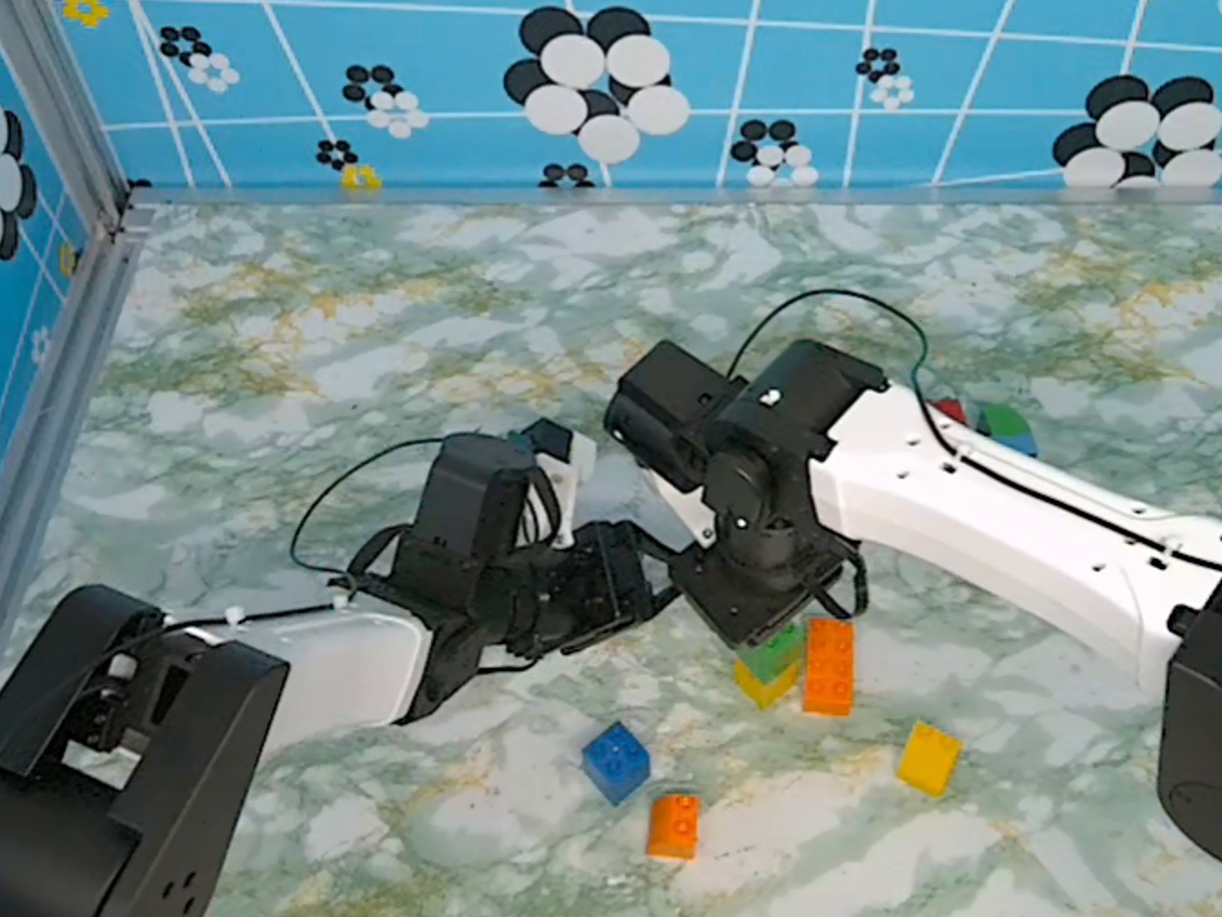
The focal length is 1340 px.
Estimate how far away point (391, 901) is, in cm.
84.6
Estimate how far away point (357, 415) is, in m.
1.08
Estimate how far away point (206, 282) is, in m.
1.17
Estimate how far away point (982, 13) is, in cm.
112.6
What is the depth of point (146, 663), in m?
0.53
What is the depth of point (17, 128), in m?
1.13
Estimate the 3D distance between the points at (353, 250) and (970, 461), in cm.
74.0
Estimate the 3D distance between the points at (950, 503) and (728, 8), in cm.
64.4
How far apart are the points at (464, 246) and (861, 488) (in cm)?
66.1
